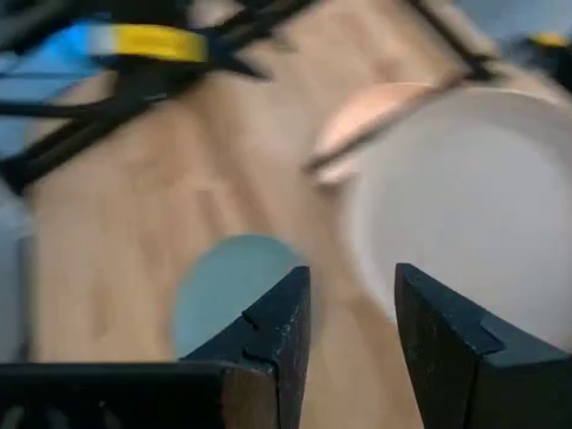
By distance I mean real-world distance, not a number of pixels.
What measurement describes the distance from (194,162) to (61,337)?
0.319 metres

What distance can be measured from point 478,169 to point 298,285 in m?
0.251

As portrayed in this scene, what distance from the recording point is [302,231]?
0.495 meters

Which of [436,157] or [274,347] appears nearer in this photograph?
[274,347]

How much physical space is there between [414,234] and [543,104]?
14.1 centimetres

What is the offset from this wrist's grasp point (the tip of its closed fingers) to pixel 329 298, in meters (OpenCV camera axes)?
(0.032, 0.079, 0.340)

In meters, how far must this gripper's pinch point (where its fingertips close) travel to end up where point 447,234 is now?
0.199

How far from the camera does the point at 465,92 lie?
283 mm

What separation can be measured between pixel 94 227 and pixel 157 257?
0.151 m

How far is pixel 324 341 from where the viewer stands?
431mm

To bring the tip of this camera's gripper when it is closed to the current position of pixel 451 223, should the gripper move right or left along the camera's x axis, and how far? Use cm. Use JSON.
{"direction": "right", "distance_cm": 10.4}

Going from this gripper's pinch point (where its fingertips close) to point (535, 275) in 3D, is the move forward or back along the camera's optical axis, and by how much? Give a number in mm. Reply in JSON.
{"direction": "forward", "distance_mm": 137}

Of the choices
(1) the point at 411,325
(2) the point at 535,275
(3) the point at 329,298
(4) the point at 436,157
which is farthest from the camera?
(3) the point at 329,298

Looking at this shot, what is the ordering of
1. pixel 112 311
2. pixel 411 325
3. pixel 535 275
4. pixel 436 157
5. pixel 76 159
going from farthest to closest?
1. pixel 76 159
2. pixel 112 311
3. pixel 436 157
4. pixel 535 275
5. pixel 411 325

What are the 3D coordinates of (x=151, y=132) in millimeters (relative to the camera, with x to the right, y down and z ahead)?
(-227, -139, 679)

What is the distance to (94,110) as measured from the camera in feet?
2.271

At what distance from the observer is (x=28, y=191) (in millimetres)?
752

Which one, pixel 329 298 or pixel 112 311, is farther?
pixel 112 311

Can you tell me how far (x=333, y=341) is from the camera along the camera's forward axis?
428 mm

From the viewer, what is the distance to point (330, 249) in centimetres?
47.0

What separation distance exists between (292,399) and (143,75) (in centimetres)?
29.4

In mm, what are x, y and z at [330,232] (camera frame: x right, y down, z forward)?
(56, 23, 478)

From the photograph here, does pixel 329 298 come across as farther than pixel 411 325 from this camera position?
Yes

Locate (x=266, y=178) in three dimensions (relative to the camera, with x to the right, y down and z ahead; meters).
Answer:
(-0.026, -0.051, 0.549)

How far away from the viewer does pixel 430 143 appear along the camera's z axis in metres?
0.310

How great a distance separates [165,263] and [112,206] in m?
0.161

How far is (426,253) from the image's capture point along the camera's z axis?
0.921 ft
